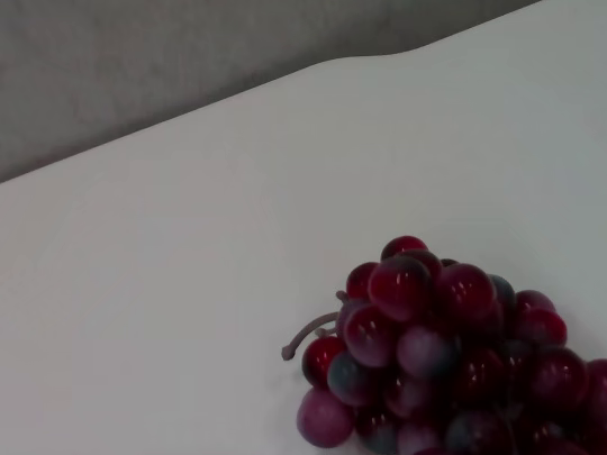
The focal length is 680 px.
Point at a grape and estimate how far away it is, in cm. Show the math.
Pixel: (472, 384)
Endpoints: (460, 368), (499, 387)
Apparent size = sqrt((499 - 460)**2 + (387 - 368)**2) = 43 px
True size ~ 1.1 cm
Distance = focal length * true size / apparent size = 680 * 1.1 / 43 = 17.4 cm
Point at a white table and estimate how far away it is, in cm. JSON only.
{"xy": [170, 316], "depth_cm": 26.4}
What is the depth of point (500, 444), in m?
0.16
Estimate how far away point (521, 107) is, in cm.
29.7
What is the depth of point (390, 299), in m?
0.18
